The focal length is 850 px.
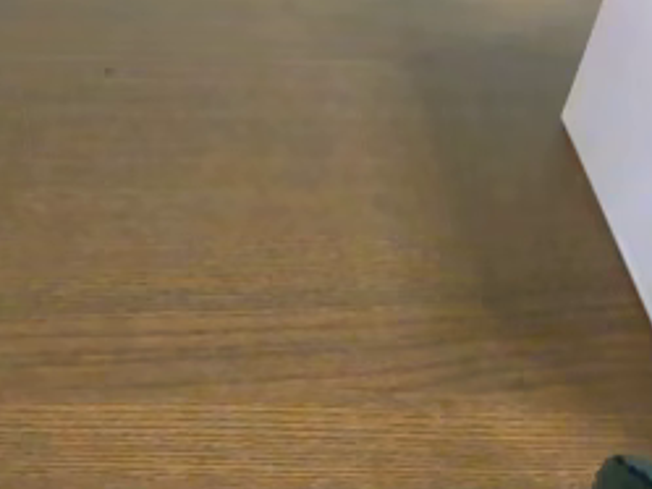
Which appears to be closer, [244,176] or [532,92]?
[244,176]

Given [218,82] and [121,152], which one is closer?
[121,152]

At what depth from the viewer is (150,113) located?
38.1 centimetres

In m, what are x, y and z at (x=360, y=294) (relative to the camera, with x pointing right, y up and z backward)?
(0.011, -0.018, -0.317)

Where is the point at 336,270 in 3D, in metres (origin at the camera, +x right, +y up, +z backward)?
(0.002, -0.010, -0.324)

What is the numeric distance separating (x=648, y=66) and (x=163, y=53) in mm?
219

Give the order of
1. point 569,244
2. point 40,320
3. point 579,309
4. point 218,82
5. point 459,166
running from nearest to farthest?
point 40,320
point 579,309
point 569,244
point 459,166
point 218,82

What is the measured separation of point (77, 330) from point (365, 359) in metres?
0.100

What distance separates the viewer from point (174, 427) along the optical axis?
0.270 m

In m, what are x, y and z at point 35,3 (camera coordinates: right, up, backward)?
(-0.158, 0.131, -0.440)

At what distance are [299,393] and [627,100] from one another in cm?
16.9

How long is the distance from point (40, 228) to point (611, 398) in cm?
21.3

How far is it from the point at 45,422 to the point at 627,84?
0.245 metres

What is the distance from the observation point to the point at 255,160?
0.365 meters

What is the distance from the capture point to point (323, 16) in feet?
1.481

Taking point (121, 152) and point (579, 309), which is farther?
point (121, 152)

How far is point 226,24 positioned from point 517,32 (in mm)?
150

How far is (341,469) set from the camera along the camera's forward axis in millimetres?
267

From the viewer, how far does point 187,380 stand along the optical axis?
28.2 centimetres

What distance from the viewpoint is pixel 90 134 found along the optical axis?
1.203 ft

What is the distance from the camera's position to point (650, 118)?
321mm

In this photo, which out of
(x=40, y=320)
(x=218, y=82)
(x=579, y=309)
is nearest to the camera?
(x=40, y=320)

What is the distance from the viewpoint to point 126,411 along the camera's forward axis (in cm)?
27.1
